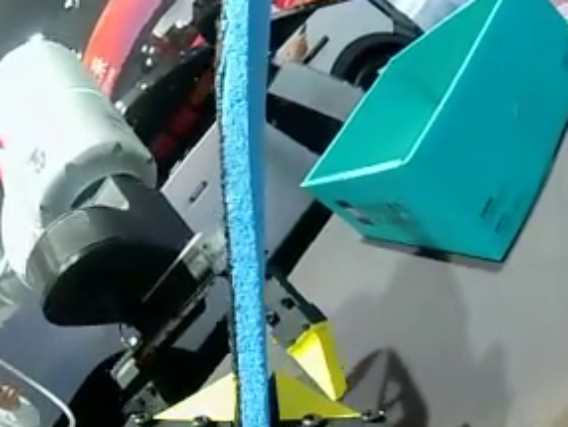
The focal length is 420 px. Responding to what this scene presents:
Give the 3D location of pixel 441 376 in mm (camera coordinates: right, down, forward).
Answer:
(139, 140, 329)

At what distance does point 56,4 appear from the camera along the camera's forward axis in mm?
4928

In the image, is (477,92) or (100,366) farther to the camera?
(100,366)

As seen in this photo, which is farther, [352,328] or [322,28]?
[322,28]

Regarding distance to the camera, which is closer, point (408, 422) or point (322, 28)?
point (408, 422)

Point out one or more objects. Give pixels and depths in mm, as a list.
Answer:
- insole (243,161): 80 mm

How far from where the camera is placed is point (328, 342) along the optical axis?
0.661 feet

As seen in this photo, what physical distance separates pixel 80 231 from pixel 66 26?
6.679m

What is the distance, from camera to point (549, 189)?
0.353 m

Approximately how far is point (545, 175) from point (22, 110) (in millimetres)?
476

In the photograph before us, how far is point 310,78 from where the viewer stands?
30.29 inches

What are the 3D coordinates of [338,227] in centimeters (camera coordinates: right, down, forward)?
(11.5, 2.9, 88.2)

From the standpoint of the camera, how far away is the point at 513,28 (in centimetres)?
35.6

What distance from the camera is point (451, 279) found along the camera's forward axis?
41.7cm

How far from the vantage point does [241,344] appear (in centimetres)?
8.3

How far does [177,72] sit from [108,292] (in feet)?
8.465

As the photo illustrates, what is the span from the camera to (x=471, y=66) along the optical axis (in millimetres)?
342

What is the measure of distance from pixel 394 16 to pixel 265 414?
324.0 centimetres
